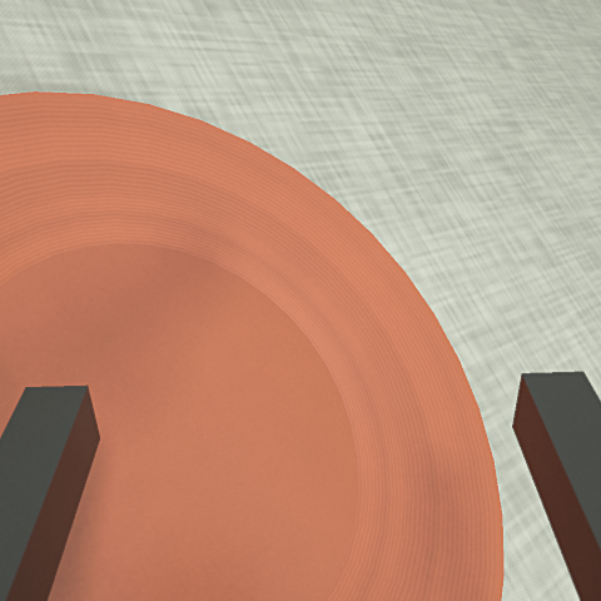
1. Work out how far left or right the plate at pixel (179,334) is from the claw. (Unit: centimeters) Return JSON. Use signs: + is right.
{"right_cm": -3.3}
2. Work out how far left or right point (317,214) is from the claw. (Unit: centimeters) Return JSON. Positive means right.
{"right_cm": 0.6}
3. Work out how far left or right point (82,222) is from the claw. (Unit: centimeters) Return JSON. Use signs: + is right.
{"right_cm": -5.9}
4. Work out how far left or right point (15,115) is from the claw. (Unit: centimeters) Return JSON. Use signs: + is right.
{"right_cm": -7.5}
